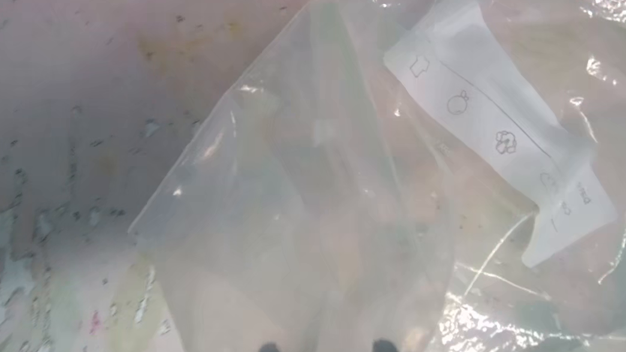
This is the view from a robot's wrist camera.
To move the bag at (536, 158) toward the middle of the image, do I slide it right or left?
Left.
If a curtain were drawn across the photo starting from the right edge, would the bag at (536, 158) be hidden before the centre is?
Yes.
